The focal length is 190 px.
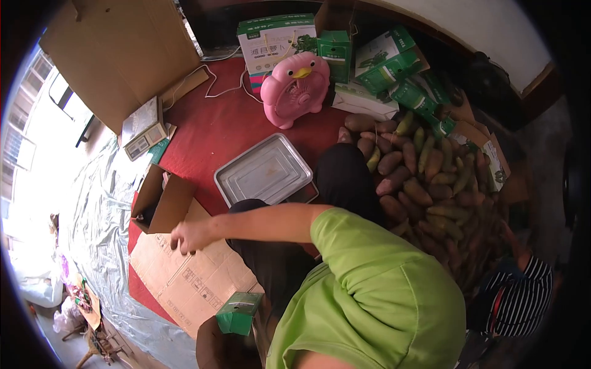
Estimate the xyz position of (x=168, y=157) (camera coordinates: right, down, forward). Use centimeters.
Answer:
(-66.9, -14.0, 87.2)

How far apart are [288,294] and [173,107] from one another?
1.187 metres

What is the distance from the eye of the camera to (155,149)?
0.888 metres

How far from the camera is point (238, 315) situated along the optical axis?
0.466 metres

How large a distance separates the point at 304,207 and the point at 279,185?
425 mm

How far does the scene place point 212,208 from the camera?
820 millimetres

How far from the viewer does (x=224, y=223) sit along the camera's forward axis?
0.986 ft

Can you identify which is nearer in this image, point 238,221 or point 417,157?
point 238,221

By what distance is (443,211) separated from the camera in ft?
2.026

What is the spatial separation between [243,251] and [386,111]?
2.937ft

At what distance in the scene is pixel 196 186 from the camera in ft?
2.722

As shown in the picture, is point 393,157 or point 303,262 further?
point 393,157

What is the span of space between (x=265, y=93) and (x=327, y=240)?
1.984 feet

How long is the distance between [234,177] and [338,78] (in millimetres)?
658

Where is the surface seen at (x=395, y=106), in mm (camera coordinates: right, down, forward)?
(535, -390, 791)

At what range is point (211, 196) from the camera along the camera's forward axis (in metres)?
0.827

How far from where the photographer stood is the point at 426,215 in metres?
0.651

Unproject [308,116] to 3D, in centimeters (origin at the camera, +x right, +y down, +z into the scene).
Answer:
(9.2, -34.9, 93.8)

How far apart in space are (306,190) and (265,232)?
0.463m

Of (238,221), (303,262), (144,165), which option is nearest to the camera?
(238,221)

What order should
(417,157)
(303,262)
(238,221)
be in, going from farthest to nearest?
(417,157), (303,262), (238,221)

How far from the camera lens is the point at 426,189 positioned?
751 mm
